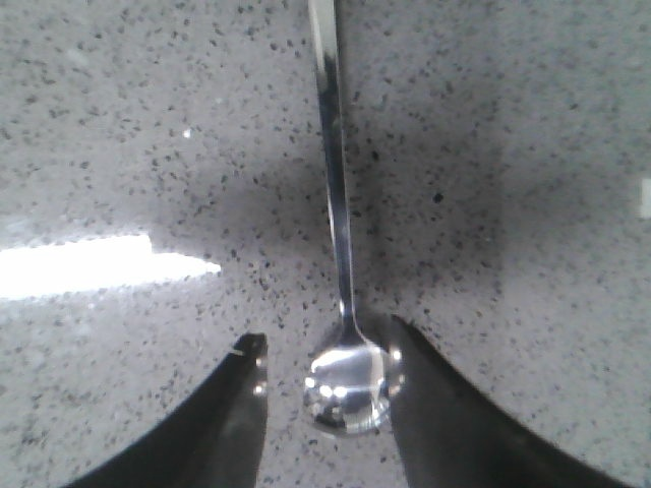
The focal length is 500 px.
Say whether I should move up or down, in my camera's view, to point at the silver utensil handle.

up

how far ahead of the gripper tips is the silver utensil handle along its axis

2.8 inches

